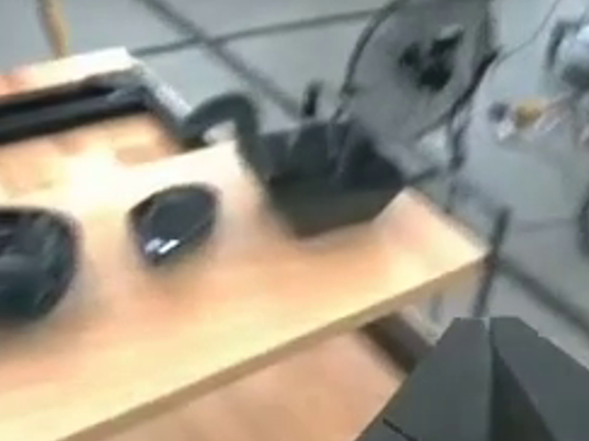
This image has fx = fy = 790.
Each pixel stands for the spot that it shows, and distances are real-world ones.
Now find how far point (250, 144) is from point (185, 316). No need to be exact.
15 centimeters

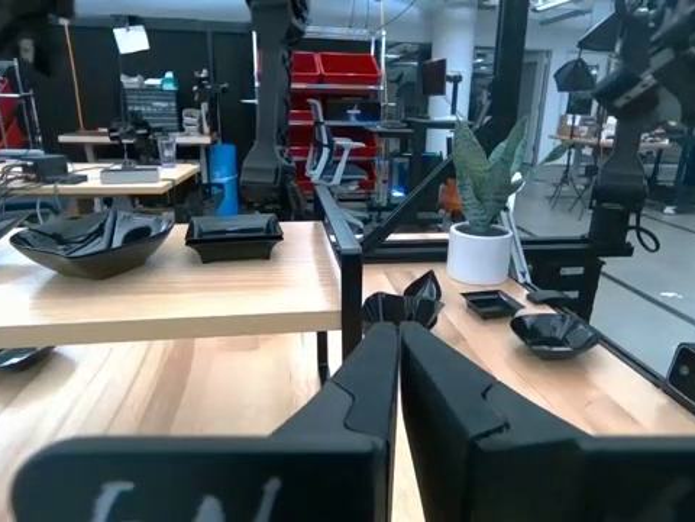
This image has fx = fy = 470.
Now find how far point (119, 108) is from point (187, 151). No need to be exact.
93 centimeters

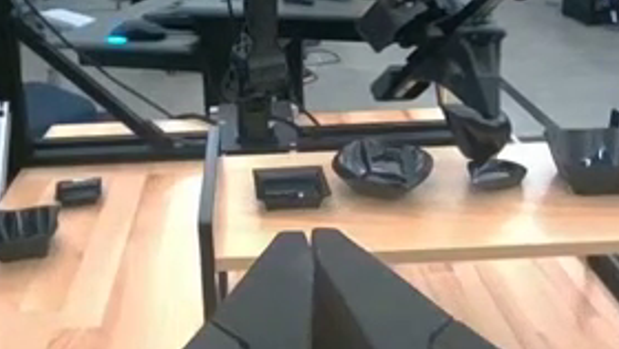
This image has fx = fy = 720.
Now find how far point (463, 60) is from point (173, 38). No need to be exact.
94 centimeters

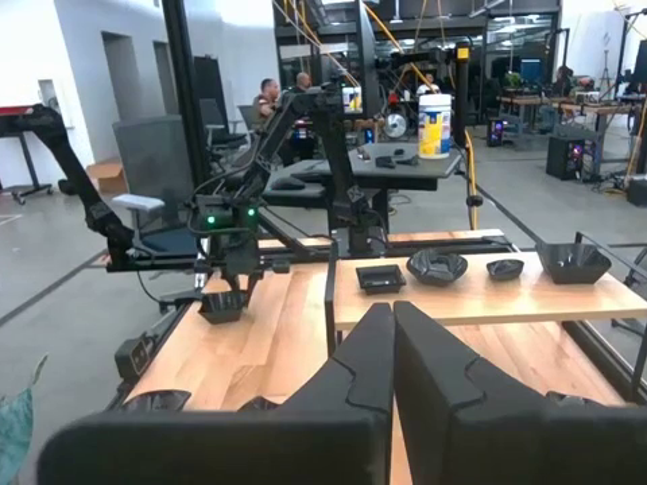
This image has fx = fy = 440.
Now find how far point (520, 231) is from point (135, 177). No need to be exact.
275 centimeters

